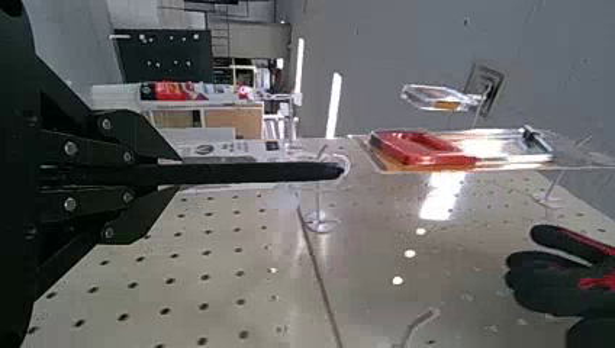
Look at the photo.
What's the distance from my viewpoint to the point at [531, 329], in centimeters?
25.6 cm
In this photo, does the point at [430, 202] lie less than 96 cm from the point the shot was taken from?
Yes
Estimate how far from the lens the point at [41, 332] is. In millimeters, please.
220 mm
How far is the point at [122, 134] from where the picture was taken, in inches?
4.4 in
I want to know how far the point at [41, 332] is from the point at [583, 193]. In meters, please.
1.640 m
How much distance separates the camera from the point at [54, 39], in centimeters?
260.9 cm
